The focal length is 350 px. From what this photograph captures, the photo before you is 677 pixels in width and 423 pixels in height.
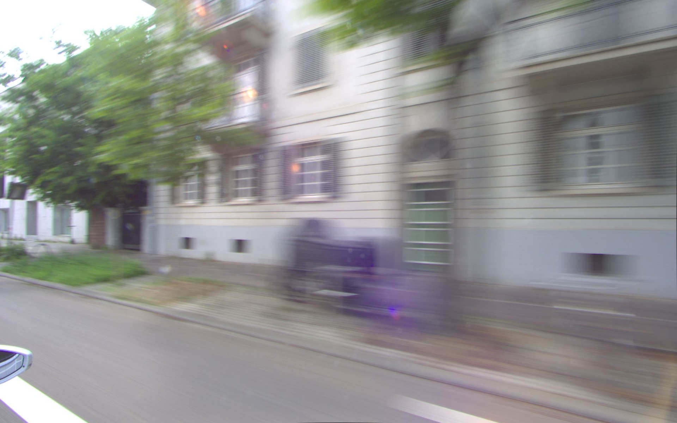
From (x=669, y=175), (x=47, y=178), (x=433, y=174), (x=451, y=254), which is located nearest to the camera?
(x=451, y=254)

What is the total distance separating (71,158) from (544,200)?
17606 millimetres

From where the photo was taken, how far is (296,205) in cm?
1094

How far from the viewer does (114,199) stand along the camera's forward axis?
18.0m

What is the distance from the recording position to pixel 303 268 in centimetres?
580

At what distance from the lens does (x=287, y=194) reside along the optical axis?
36.3 ft

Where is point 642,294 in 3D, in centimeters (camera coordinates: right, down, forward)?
(582, 141, 665)

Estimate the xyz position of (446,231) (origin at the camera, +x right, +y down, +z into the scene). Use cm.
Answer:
(129, 16, 416)

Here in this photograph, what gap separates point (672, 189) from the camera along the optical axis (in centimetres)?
649

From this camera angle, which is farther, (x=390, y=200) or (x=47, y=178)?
(x=47, y=178)

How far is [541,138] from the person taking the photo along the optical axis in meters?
7.58

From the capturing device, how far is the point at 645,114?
665cm

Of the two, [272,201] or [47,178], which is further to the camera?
[47,178]

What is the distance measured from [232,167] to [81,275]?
5.64m

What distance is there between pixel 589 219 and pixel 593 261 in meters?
0.85

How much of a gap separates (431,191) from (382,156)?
5.24 feet

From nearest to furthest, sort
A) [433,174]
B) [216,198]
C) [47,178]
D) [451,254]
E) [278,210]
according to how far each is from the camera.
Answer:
[451,254]
[433,174]
[278,210]
[216,198]
[47,178]

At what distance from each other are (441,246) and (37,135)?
54.5 ft

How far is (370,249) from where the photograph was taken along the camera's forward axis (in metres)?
4.88

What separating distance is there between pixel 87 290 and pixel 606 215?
11234mm

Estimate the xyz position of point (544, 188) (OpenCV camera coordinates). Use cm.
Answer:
(445, -62, 751)

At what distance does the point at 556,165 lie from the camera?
24.2ft

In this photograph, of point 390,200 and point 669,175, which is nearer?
point 669,175
